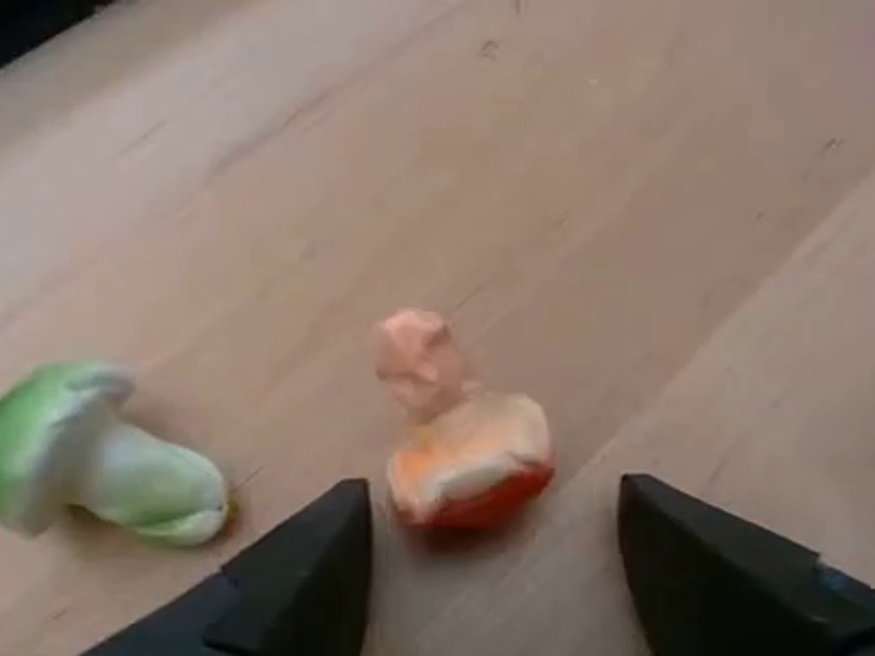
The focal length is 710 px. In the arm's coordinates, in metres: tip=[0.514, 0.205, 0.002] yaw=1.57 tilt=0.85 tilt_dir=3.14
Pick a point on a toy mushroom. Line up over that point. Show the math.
Toy mushroom: pixel (57, 453)
Where the gripper would land: (490, 519)
Error right in the picture ≈ -0.057 m
Error up in the picture ≈ 0.001 m
Picture right, in the arm's axes = (cos(yaw), sin(yaw)) = (cos(1.57), sin(1.57)) = (0.001, 1.000)
Picture up, in the arm's axes = (-sin(yaw), cos(yaw)) = (-1.000, 0.001)
Move = error right × picture right + error up × picture up = -0.057 × (0.001, 1.000) + 0.001 × (-1.000, 0.001) = (-0.001, -0.057) m
New position = tip + move = (0.514, 0.205) + (-0.001, -0.057) = (0.513, 0.148) m
Distance to move = √((-0.001)² + (-0.057)²) = 0.057 m
Already lined up (within 0.02 m)? 0.057 ≥ 0.02, so no
